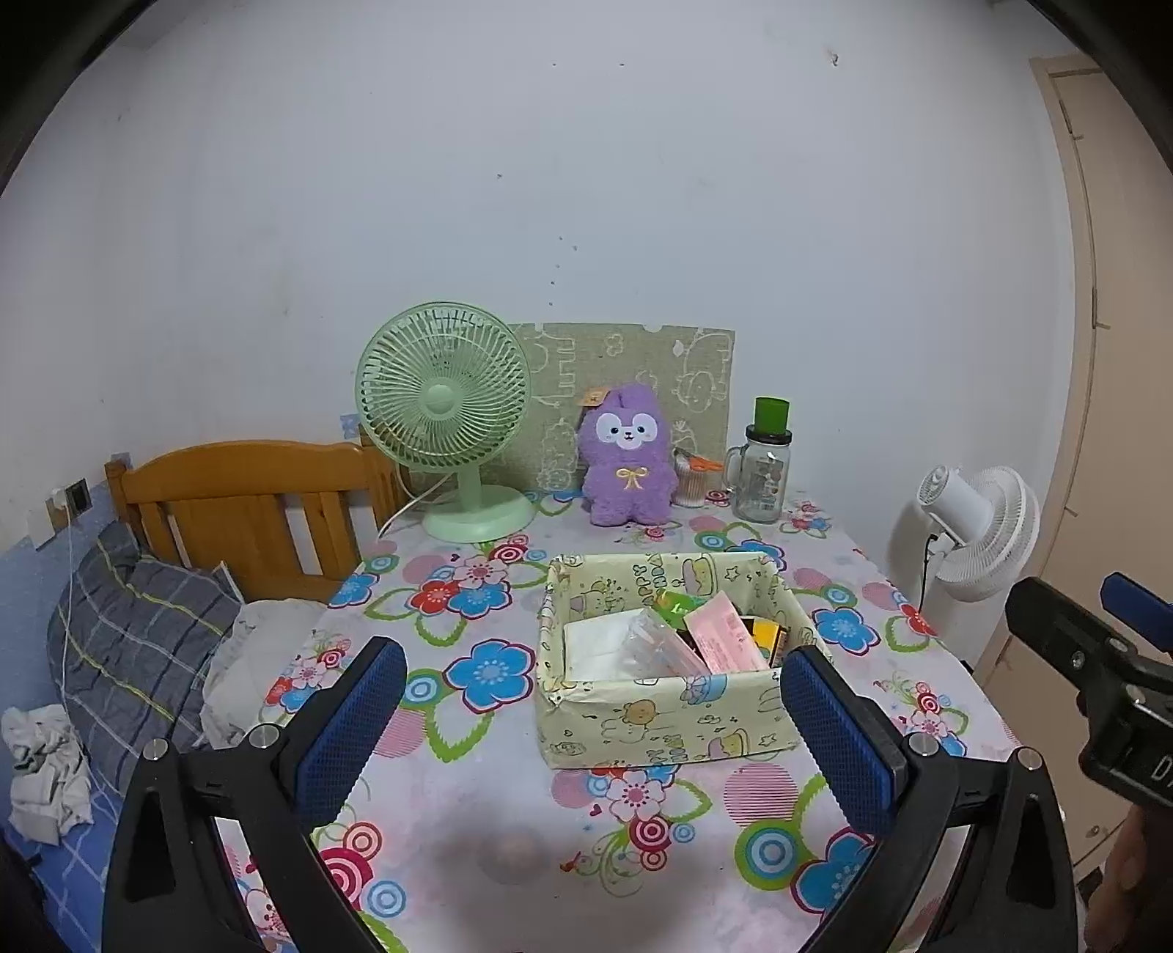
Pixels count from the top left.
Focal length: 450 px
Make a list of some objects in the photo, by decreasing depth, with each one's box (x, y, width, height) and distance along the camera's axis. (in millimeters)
- wooden headboard: [106, 441, 297, 161]; 724 mm
- purple plush toy: [578, 383, 100, 143]; 647 mm
- glass jar mug: [724, 427, 68, 97]; 642 mm
- green electric fan: [356, 302, 178, 240]; 476 mm
- pink packet: [684, 592, 85, 81]; 318 mm

